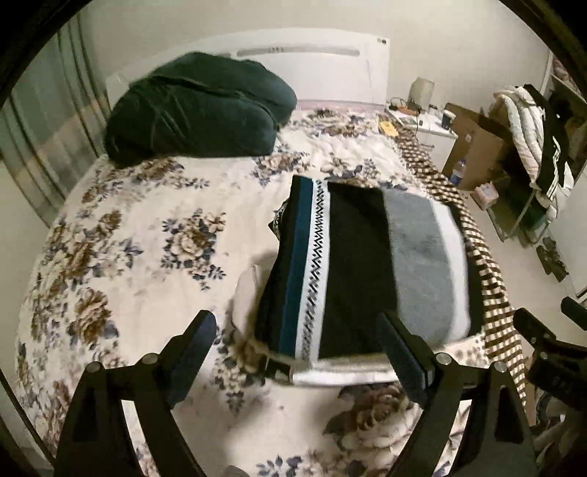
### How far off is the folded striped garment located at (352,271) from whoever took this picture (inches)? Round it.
Looks like 10in.

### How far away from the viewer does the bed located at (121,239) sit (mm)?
Depth: 522mm.

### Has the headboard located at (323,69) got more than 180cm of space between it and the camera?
No.

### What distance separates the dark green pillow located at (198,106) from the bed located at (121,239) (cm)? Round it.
Estimated: 55cm.

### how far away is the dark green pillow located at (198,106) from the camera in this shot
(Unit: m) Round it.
Estimated at 0.67m.

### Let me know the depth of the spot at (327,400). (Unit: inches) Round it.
Estimated at 13in.

